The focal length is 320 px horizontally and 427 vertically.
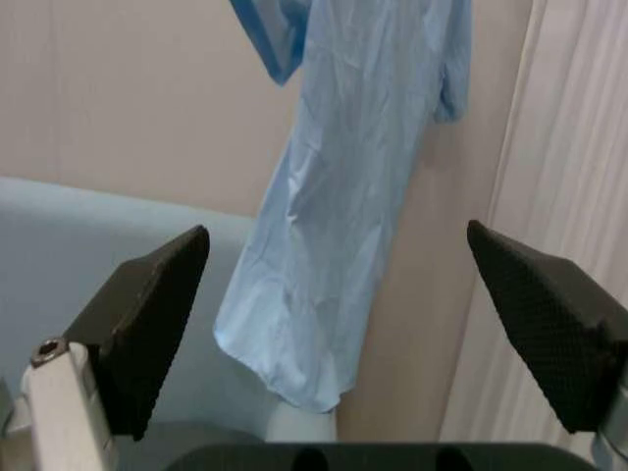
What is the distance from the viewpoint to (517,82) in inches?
29.99

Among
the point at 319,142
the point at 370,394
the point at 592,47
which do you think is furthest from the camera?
the point at 370,394

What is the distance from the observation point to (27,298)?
699mm

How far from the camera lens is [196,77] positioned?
74.3 centimetres

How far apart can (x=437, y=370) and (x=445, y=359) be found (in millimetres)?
34

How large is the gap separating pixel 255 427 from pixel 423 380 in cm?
47.7

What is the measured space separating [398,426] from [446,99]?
0.687 meters

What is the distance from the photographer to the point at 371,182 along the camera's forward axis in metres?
0.542

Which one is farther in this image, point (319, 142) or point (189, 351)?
point (189, 351)

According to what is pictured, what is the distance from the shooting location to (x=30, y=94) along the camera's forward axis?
0.723 m

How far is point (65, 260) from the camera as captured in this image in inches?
27.49

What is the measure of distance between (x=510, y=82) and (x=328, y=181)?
0.569 m

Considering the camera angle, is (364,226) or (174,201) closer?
(364,226)

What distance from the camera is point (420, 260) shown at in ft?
2.735

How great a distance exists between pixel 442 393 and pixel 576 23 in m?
0.748

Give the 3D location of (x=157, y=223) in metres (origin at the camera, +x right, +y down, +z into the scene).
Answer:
(-0.352, -0.024, 0.731)

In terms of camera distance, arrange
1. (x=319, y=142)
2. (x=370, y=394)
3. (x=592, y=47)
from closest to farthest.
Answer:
(x=319, y=142), (x=592, y=47), (x=370, y=394)

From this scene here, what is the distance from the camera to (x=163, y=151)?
2.530 feet

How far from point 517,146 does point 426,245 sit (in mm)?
274

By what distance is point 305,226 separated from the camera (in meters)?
0.464

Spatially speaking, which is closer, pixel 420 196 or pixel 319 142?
pixel 319 142

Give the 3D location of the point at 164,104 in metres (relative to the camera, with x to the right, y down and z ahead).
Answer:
(-0.346, -0.235, 0.750)

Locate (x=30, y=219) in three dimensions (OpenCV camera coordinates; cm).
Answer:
(-60.1, -2.9, 67.8)
